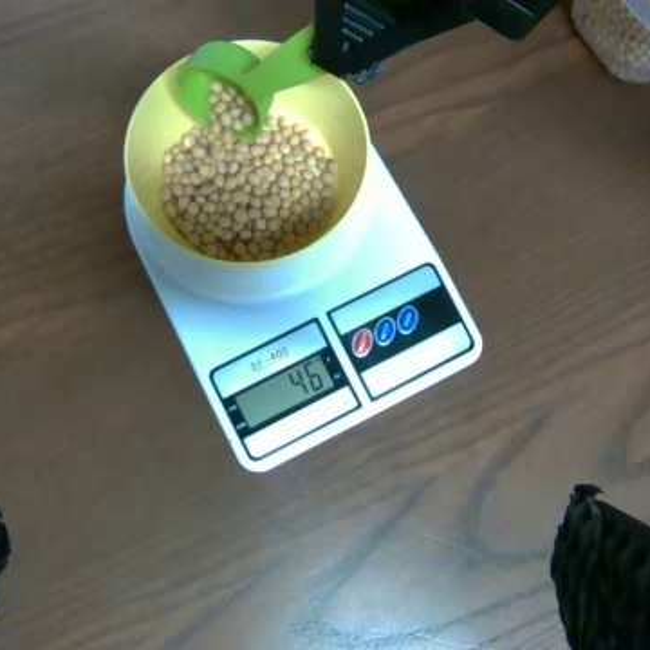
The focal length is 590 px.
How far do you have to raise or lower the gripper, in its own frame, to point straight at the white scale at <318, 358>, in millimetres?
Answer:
Down by 87 millimetres
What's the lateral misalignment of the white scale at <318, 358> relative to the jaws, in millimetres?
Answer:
Right by 19 millimetres
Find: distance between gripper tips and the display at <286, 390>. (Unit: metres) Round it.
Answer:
0.23 metres
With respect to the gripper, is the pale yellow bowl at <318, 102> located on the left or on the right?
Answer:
Right
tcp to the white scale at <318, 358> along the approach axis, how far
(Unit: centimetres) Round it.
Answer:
21 centimetres
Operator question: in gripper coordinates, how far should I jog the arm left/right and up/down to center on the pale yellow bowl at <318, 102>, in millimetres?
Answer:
Right by 18 millimetres and up by 42 millimetres
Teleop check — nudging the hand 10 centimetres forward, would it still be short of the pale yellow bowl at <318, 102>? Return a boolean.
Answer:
True
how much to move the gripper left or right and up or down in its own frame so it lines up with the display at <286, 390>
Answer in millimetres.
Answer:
Right by 1 millimetre and down by 101 millimetres
